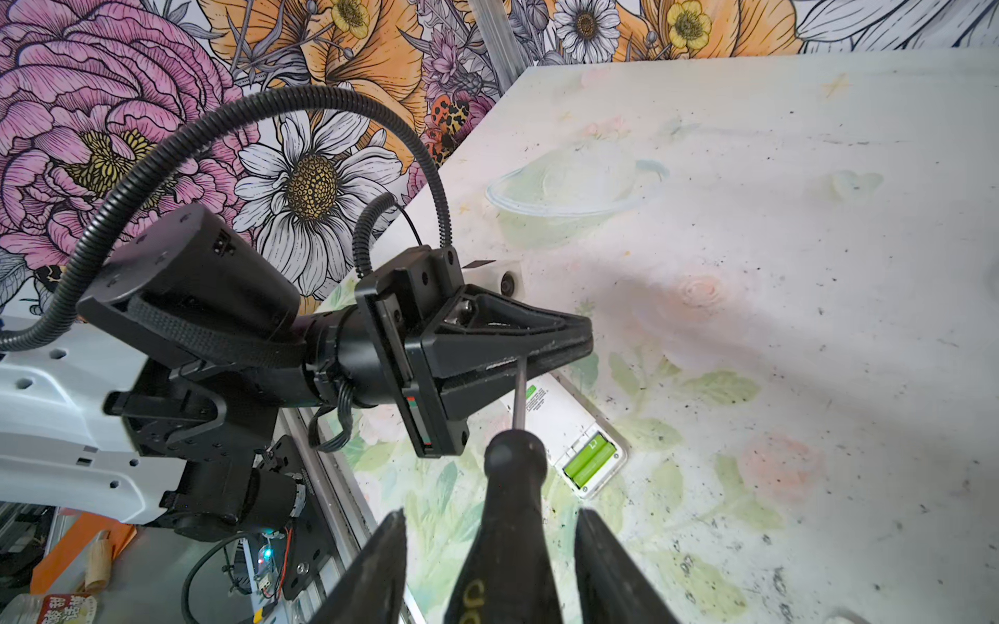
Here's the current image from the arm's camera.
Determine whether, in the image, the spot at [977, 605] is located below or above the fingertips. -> Below
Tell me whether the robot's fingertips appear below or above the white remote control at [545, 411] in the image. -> Below
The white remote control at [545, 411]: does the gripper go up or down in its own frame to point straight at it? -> Down
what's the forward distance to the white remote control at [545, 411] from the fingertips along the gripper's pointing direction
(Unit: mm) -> 201 millimeters
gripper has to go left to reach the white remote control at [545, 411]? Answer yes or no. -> No
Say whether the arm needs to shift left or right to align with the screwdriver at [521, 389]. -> Right
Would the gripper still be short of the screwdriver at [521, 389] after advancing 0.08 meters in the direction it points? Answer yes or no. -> No
